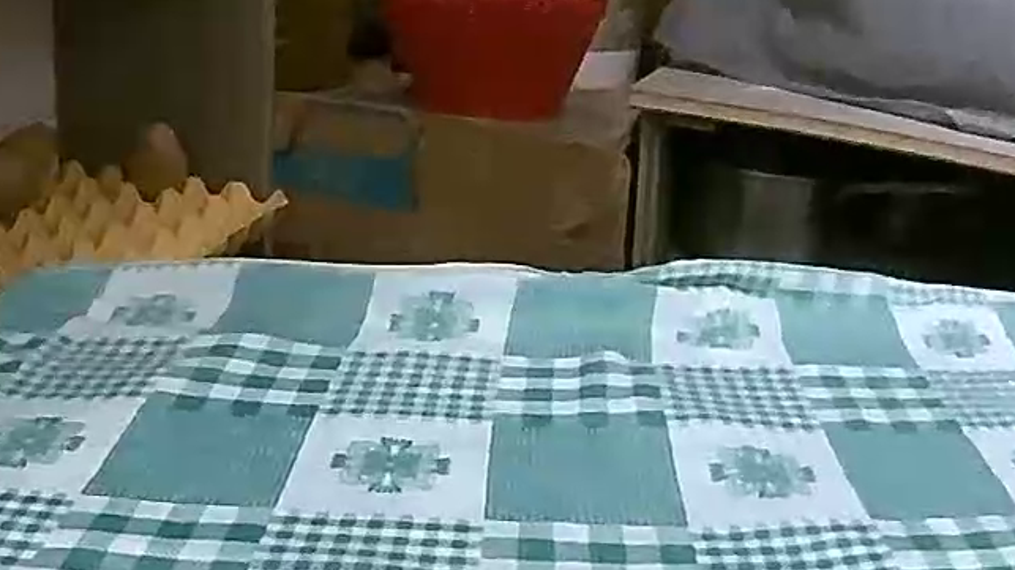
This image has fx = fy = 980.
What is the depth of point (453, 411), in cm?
44.5
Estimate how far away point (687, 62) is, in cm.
108.9
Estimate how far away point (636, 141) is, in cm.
93.3
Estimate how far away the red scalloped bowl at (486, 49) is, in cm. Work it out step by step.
Physical size: about 19.1 cm
Edge pixels: (393, 50), (588, 50)
Apparent size = 588 - 393 = 195 px
Depth = focal length * physical size / apparent size = 980 * 19.1 / 195 = 96.0 cm
